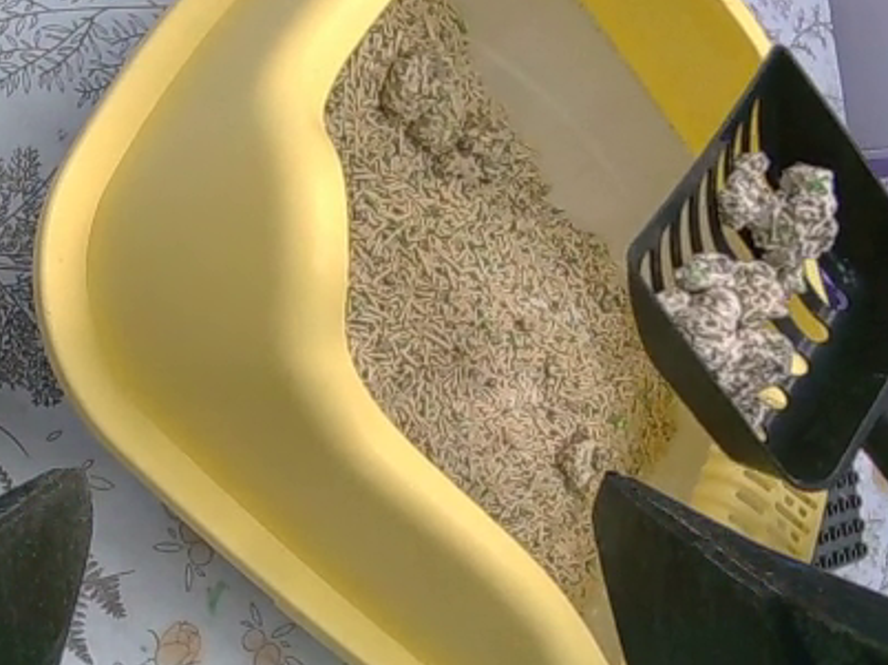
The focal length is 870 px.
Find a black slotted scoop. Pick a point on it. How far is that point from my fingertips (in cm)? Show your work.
Where the fingertips would meet: pixel (343, 495), depth ≈ 14.9 cm
Black slotted scoop: pixel (858, 325), depth ≈ 29.5 cm
Ahead = object depth − fingertip depth = 29.5 − 14.9 = 14.6 cm
Right of the fingertips ≈ 17.5 cm
Down from the fingertips ≈ -4.0 cm
Total distance = √(ahead² + right² + down²) = √(14.6² + 17.5² + (-4.0)²) = 23.1 cm
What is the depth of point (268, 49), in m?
0.207
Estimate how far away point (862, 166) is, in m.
0.275
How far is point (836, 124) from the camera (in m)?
0.269
